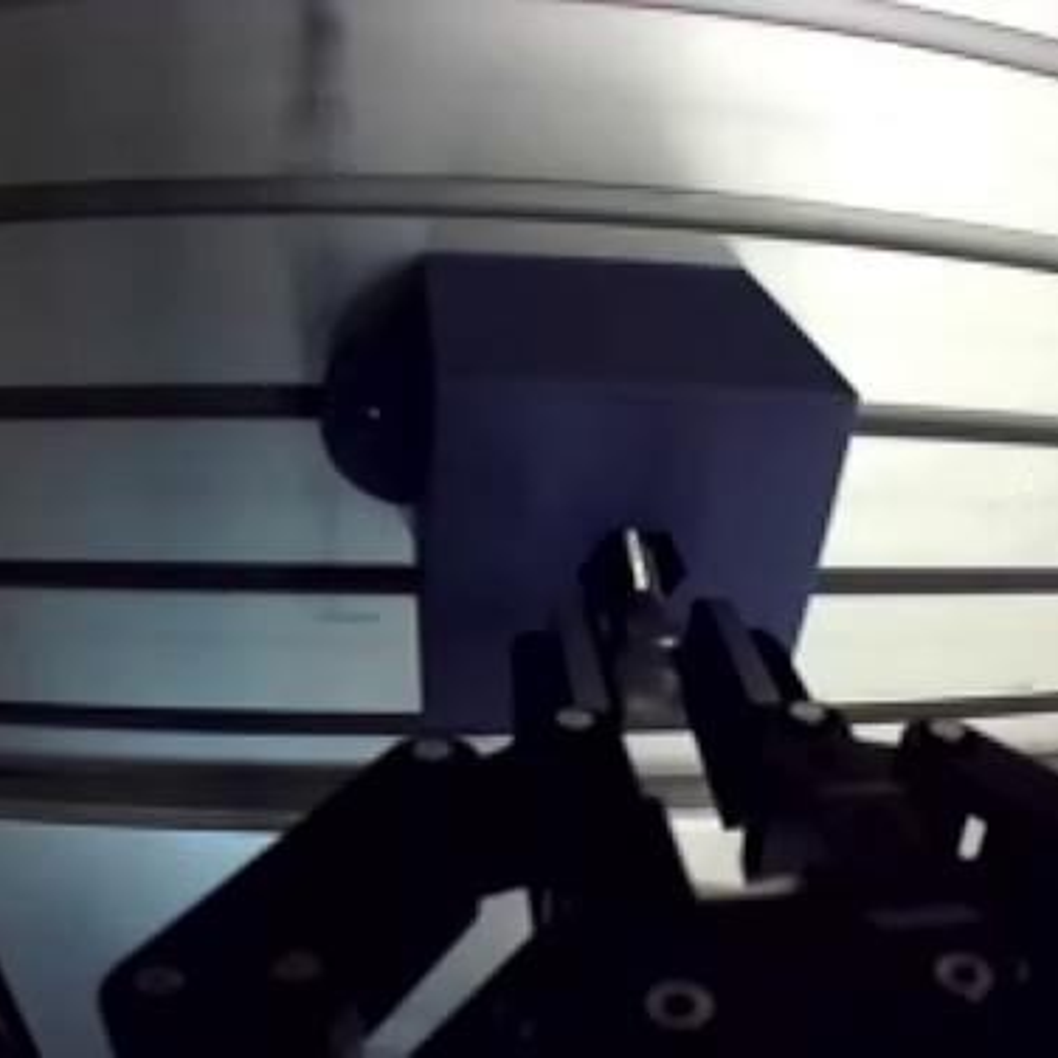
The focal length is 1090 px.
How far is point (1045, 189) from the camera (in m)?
0.229
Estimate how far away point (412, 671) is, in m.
0.297
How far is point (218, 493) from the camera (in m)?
0.265
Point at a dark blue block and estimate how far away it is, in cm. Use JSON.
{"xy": [645, 400], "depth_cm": 18.0}
